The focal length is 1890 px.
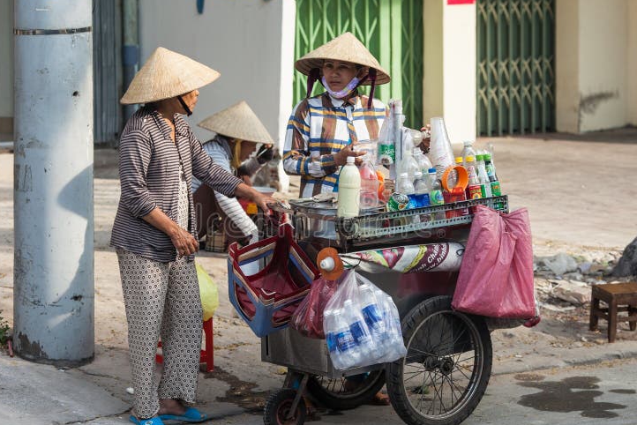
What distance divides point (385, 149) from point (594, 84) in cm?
1724

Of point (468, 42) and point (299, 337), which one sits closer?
point (299, 337)

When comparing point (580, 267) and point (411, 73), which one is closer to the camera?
point (580, 267)

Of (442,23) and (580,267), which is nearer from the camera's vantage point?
(580,267)

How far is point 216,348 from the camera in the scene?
11.0 meters

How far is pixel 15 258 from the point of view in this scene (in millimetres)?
9869

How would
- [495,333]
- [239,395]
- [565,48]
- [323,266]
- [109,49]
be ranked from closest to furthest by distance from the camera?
[323,266] < [239,395] < [495,333] < [109,49] < [565,48]

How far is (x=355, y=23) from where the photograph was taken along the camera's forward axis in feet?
73.4

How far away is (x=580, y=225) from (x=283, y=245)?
26.5 ft

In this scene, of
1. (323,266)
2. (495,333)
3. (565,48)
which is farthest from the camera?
(565,48)

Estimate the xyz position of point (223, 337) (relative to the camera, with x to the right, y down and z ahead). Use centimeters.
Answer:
(-57, 75, 1131)

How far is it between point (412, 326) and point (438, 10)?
49.0ft

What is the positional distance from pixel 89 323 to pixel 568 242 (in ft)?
21.0

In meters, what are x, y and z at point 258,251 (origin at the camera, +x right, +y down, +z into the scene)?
(-0.28, 0.19, 8.95)

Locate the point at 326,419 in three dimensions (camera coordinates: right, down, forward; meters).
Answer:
(0.04, 1.02, 9.36)

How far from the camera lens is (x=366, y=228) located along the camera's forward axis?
27.1 ft

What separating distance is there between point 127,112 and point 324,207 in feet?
42.2

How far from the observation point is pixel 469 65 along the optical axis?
23660 millimetres

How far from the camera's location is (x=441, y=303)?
28.6 ft

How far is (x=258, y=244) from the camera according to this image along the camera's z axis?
8.95 metres

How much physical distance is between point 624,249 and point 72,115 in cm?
604

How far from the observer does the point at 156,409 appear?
8.77m

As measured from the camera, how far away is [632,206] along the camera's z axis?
58.9 feet
